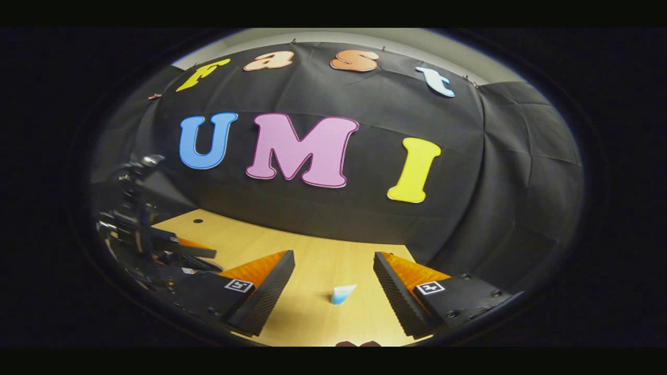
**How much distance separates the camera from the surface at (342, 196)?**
590mm, roughly.

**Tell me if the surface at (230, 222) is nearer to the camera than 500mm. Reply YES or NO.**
NO

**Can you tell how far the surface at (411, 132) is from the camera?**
Close to 484mm.

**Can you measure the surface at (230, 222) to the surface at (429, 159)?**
Estimated: 975mm.

